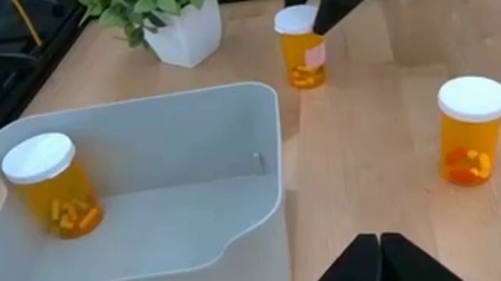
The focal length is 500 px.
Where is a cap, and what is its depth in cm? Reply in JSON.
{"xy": [472, 94], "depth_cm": 33.3}
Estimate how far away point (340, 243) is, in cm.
33.0
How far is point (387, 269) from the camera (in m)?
0.087
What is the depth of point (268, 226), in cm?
25.3
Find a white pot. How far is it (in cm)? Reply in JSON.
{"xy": [183, 42], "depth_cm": 49.5}
